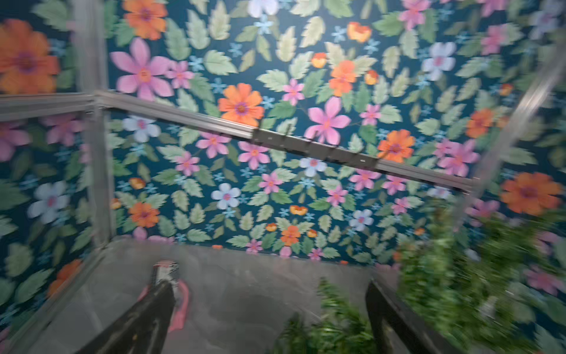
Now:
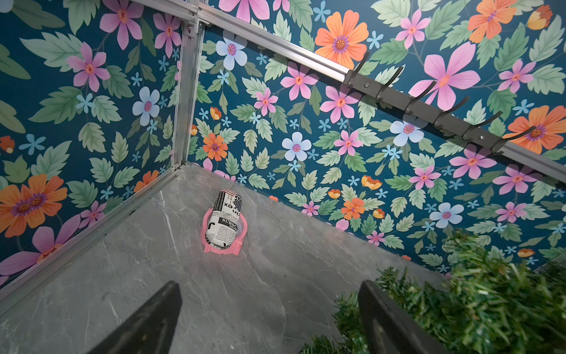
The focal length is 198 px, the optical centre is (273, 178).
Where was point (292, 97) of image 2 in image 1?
[211, 155]
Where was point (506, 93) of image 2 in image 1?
[369, 126]
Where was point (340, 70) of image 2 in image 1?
[246, 129]
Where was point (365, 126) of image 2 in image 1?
[280, 166]
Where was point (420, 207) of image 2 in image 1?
[341, 219]
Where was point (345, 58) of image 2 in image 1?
[248, 118]
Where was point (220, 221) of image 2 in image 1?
hidden
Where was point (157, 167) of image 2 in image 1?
[77, 255]
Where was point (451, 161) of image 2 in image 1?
[350, 179]
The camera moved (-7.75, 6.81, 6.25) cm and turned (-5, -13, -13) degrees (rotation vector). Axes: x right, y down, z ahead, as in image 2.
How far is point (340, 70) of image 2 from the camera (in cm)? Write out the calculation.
Match in image 1: (246, 129)
Lens distortion: small, but non-square pixels can throw off triangulation
Depth ≈ 47.7 cm
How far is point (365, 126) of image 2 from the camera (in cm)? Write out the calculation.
Match in image 1: (280, 166)
Lens distortion: small
Without the rotation = (280, 166) rotated by (5, 13, 13) degrees = (331, 155)
Parallax in x = 331 - 365 = -34 px
Pixels from centre = 331 - 273 = 58 px
Depth = (focal length × move right - pixels from centre × move ahead) / parallax = (198 × (-7.75) - 58 × 6.25) / (-34) = (-1534.5 - 362.5) / (-34) = -1897 / (-34) = 55.8 cm
